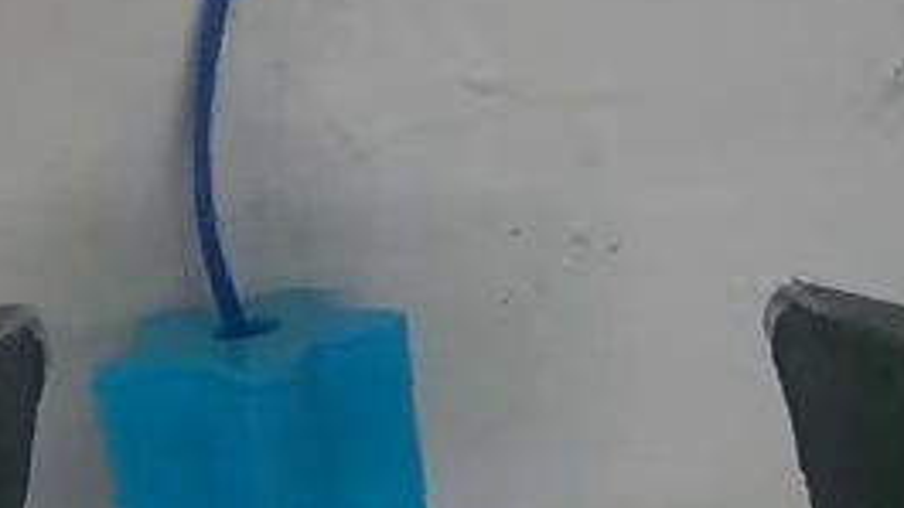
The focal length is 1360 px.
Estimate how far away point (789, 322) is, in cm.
10.1
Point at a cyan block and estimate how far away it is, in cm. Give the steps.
Location: (271, 475)
Edges: (118, 501), (417, 448)
Apparent size = √((417 − 118)² + (501 − 448)²) = 304 px
Physical size ≈ 3.1 cm
Distance from the camera = focal length × physical size ÷ apparent size = 1360 × 3.1 ÷ 304 = 13.9 cm
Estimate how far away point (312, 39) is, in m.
0.152
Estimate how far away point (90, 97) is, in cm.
14.9
